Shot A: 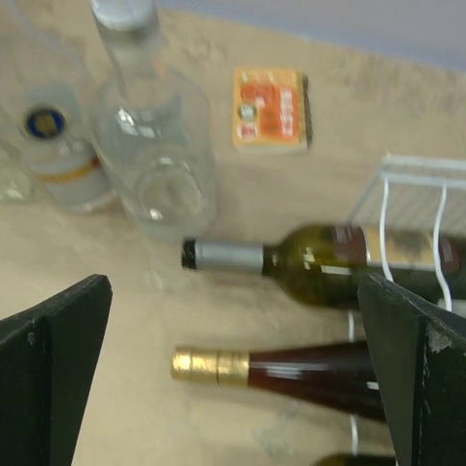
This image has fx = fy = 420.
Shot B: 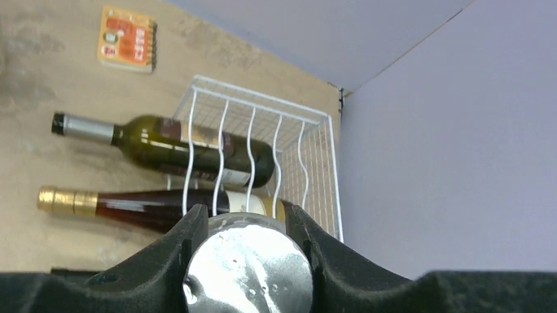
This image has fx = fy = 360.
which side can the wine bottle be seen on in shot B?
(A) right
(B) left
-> (B)
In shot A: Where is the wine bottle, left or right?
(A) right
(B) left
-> (A)
